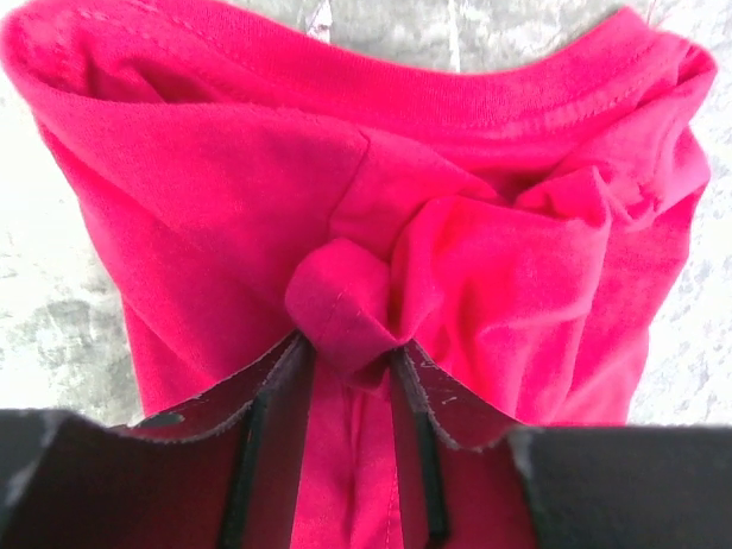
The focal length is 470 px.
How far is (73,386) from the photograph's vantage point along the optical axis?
0.422 feet

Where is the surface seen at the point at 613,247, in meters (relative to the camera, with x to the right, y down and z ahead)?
(0.096, -0.010, 0.179)

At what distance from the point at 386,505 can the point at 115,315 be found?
0.360 ft

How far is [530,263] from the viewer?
14.6 centimetres

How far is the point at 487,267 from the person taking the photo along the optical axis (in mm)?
149

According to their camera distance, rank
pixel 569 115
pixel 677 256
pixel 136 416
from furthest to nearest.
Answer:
pixel 677 256 → pixel 569 115 → pixel 136 416

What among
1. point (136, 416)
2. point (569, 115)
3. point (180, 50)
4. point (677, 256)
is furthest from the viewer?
point (677, 256)

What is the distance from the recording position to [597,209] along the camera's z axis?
0.464ft

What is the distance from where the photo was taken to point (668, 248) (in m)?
0.185

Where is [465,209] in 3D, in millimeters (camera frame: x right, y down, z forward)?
(31, -20, 145)

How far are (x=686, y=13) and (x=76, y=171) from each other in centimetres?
23.2

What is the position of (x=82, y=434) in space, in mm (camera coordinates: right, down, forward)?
(-22, 12, 35)

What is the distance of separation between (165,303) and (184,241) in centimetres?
1.7

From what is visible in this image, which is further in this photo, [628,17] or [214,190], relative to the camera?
[628,17]

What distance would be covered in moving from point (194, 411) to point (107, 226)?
0.198ft

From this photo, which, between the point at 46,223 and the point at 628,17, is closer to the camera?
the point at 46,223

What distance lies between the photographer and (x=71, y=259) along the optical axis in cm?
12.1

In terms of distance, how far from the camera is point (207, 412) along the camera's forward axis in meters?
0.079

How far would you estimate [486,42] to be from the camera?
15.6 centimetres

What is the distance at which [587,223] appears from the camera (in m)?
0.142

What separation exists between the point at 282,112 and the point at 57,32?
0.051 m

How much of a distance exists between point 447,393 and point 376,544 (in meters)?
0.107

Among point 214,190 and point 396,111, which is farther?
point 396,111
